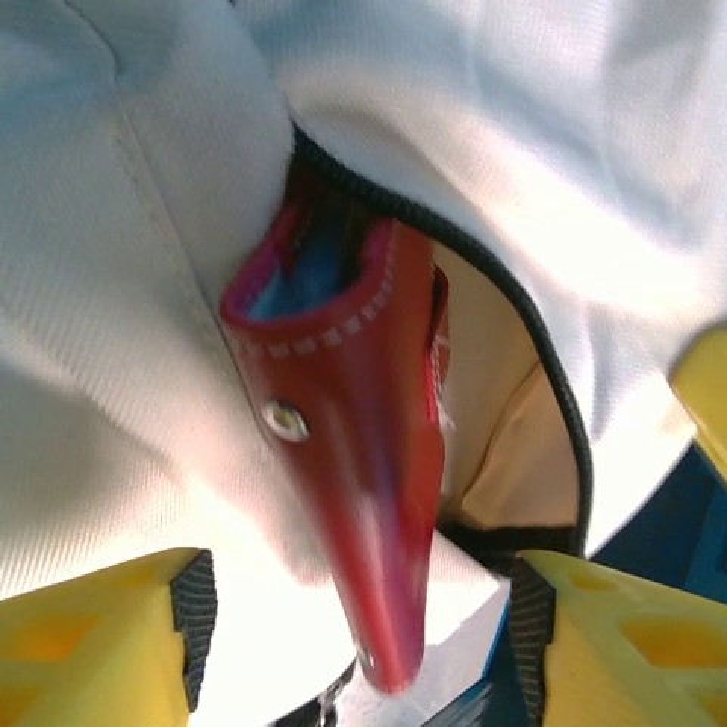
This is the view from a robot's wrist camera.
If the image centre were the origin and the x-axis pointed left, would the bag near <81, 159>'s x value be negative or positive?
positive
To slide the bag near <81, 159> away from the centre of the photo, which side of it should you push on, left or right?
right
